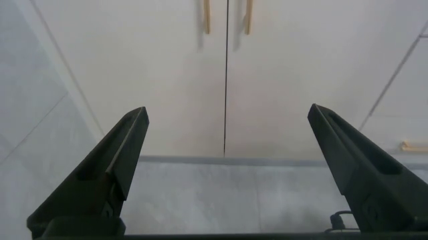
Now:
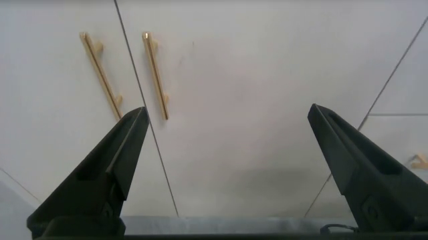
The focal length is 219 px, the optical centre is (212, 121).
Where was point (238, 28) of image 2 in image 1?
out of view
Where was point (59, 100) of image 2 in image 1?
[164, 20]
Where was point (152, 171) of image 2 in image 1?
[217, 101]
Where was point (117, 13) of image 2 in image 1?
out of view
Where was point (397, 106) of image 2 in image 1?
out of view
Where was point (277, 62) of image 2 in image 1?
out of view
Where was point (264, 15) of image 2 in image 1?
out of view
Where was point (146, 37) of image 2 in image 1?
out of view
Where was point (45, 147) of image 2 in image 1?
[133, 72]
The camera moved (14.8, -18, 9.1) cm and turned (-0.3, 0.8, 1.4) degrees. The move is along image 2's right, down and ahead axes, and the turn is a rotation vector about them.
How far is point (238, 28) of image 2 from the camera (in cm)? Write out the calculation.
In image 1: out of view, so can't triangulate
Depth: about 27.5 cm
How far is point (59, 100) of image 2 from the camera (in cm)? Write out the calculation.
In image 1: (164, 20)
Lens distortion: small
Without the rotation = (164, 20) rotated by (0.3, -0.8, -1.4) degrees = (158, 20)
Parallax in x = 158 - 59 = 99 px
Pixels from centre = 158 - 212 = -54 px
Depth = (focal length * move right - pixels from centre * move ahead) / parallax = (219 * 14.8 - (-54) * 9.1) / 99 = (3241.2 - (-491.4)) / 99 = 3732.6 / 99 = 37.7 cm
